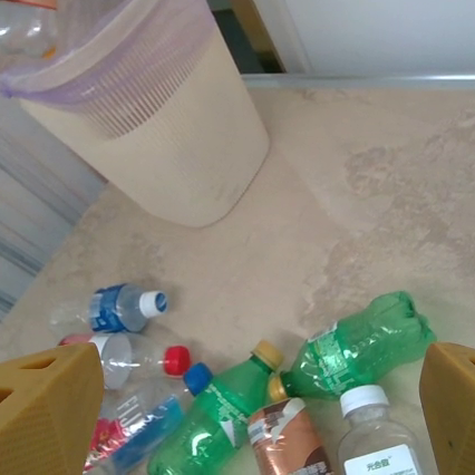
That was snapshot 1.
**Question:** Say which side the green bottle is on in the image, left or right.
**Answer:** right

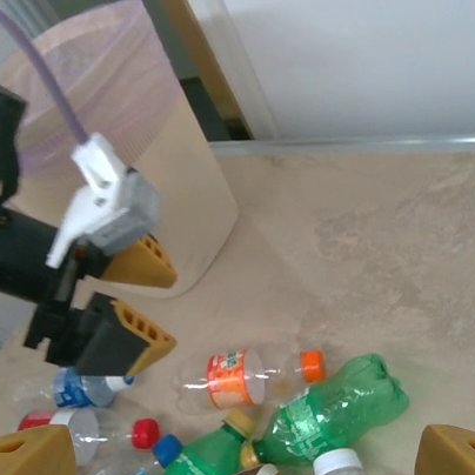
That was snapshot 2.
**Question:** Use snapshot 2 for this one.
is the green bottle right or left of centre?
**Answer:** right

